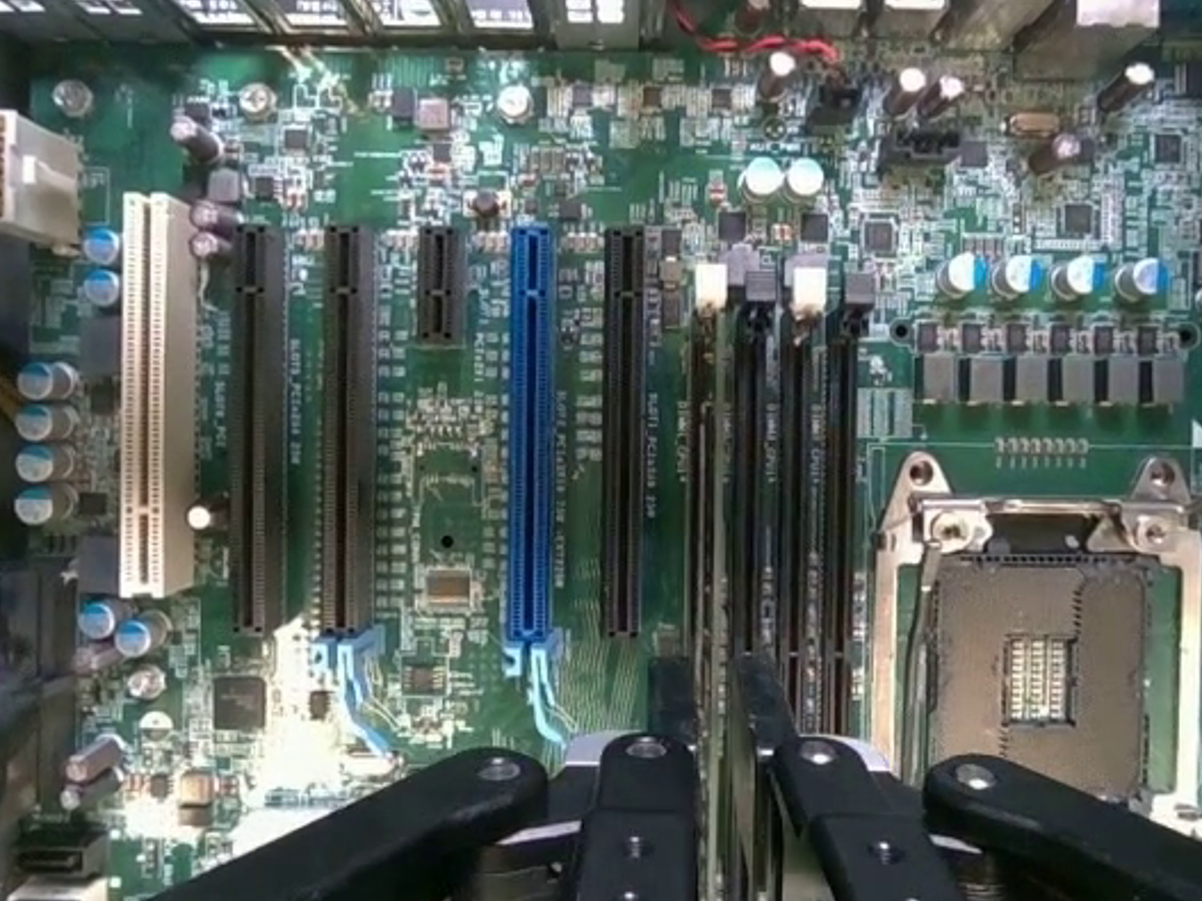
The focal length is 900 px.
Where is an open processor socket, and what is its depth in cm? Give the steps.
Pixel: (1038, 667)
Edges: (874, 640), (1200, 647)
Size in the image = sqrt((1200 - 874)**2 + (647 - 640)**2) = 326 px
Real size ~ 7.6 cm
Distance from the camera = focal length * real size / size in the image = 900 * 7.6 / 326 = 21.0 cm
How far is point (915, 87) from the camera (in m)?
0.19
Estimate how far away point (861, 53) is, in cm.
20.1
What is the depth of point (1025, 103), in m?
0.20
